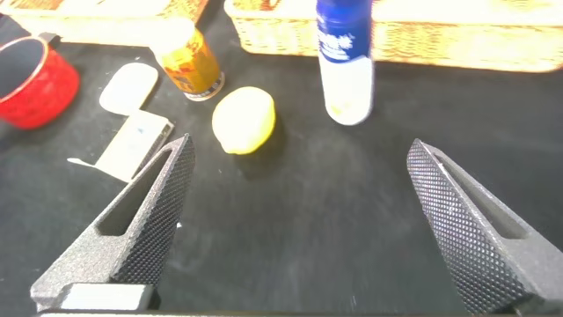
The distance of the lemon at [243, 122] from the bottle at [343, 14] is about 6.1 in.
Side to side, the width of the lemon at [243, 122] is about 3.0 in.
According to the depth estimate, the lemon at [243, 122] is 12.6 in from the camera.
